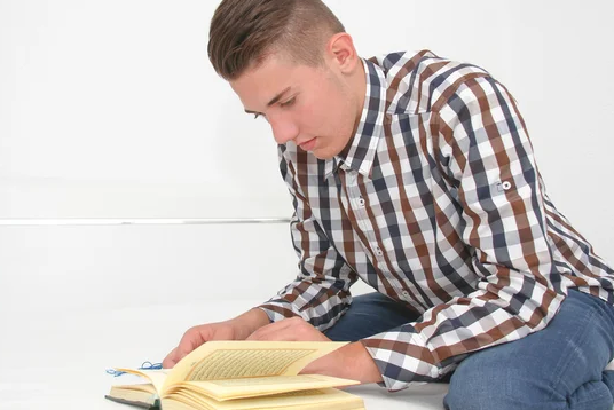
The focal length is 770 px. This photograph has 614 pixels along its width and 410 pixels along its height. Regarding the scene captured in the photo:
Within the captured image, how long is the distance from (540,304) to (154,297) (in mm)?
1454

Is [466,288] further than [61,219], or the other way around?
[61,219]

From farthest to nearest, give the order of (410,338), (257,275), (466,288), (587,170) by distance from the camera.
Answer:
(257,275) > (587,170) > (466,288) > (410,338)

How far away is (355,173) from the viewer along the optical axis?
1.29 meters

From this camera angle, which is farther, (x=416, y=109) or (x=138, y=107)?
(x=138, y=107)

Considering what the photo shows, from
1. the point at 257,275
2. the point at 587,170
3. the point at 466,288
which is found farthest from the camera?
the point at 257,275

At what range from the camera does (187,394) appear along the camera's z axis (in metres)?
0.89

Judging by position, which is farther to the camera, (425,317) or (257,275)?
(257,275)

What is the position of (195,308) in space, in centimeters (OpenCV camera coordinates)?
(-32, 30, 221)

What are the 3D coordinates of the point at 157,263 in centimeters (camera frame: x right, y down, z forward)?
(-45, 18, 231)

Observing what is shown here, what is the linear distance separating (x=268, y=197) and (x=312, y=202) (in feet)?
3.53

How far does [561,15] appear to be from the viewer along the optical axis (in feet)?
6.77

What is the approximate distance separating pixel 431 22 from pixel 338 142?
126 centimetres

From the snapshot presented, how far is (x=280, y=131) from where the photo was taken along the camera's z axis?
1158 millimetres

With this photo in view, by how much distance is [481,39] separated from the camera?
89.3 inches

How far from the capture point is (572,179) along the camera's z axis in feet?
6.81

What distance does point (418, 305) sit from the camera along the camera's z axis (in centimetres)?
142

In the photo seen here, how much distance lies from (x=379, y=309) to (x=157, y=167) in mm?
1059

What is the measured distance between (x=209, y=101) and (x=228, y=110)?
7 cm

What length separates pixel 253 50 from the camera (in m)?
1.12

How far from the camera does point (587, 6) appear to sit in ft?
6.60

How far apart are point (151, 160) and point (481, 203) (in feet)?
4.69

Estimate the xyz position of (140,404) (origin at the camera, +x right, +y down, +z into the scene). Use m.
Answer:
(-0.21, 0.26, 0.99)
